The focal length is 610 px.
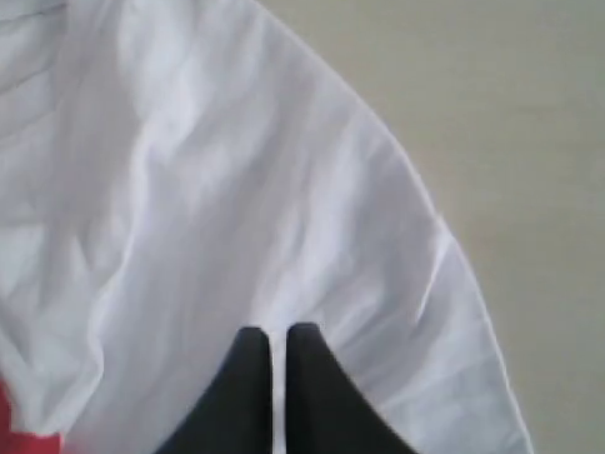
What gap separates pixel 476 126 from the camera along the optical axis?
0.607 feet

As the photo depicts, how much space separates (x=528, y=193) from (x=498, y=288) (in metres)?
0.029

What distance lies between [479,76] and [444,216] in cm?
4.3

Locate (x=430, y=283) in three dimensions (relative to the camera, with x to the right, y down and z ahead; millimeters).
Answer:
(38, 17, 188)

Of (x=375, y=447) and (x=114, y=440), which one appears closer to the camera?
(x=375, y=447)

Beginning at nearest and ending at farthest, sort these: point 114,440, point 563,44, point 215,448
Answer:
point 215,448, point 563,44, point 114,440

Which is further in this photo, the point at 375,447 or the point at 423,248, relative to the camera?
the point at 423,248

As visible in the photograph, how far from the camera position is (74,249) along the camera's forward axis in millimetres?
229

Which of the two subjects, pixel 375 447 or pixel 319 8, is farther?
pixel 319 8

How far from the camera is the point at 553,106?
179mm

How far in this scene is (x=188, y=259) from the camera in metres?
0.215

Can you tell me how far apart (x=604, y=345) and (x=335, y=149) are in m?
0.095

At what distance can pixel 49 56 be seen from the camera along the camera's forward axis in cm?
23.2

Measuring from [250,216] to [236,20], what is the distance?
6.7cm

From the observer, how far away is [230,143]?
0.209 metres

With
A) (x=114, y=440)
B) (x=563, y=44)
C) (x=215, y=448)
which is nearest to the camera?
(x=215, y=448)

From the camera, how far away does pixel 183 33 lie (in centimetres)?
21.4

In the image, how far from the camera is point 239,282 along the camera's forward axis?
209 millimetres

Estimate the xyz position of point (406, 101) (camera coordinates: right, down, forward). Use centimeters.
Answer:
(3.2, -3.9, 19.1)

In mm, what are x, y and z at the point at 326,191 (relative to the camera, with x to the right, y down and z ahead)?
(8, -11, 199)

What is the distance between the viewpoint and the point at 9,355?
24.0 cm

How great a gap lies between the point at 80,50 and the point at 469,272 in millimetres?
160

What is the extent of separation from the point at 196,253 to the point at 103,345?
0.052 metres
